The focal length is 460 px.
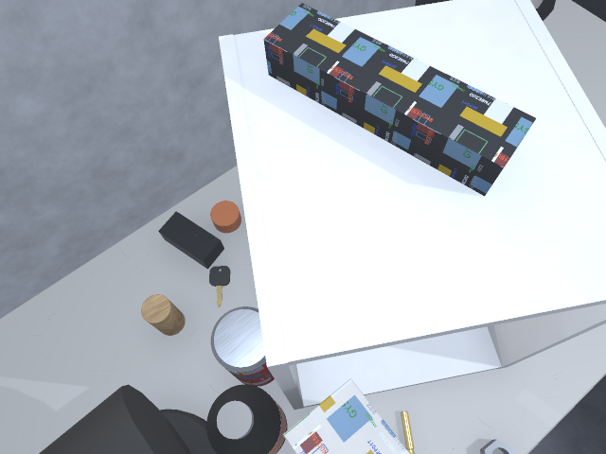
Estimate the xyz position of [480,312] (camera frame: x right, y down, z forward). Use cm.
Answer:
(10.6, 5.1, 27.7)

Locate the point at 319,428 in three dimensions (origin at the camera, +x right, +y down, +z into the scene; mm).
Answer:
(12, 145, 333)

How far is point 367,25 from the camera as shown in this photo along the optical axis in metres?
0.384

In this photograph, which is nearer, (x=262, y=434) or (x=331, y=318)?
(x=331, y=318)

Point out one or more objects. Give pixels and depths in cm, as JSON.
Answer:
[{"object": "bottle", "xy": [245, 422], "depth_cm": 39.1}, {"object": "box", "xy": [191, 239], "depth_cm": 61.3}, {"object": "key", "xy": [219, 280], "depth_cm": 61.7}, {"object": "can", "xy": [241, 346], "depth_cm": 46.0}]

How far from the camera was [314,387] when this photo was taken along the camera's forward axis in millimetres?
546

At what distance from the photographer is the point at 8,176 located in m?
0.771

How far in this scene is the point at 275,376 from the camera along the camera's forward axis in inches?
11.96

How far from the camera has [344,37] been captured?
1.075 ft

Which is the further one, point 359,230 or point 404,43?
point 404,43

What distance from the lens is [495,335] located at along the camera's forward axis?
0.550 metres

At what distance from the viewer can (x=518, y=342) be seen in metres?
0.496

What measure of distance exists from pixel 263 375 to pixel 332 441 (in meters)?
0.185

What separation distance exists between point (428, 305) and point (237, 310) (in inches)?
9.69

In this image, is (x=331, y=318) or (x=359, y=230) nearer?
(x=331, y=318)

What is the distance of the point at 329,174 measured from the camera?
322mm

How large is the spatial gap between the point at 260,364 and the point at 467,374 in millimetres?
257

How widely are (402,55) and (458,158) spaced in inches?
3.27
